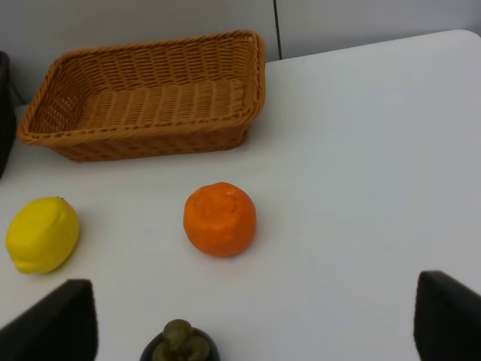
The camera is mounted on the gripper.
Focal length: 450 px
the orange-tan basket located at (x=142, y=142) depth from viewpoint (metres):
0.523
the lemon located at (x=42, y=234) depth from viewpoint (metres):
0.438
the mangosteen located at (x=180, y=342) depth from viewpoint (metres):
0.336
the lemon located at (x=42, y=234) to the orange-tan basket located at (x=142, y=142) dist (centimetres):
15.0
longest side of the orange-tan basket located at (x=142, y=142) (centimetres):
29.1
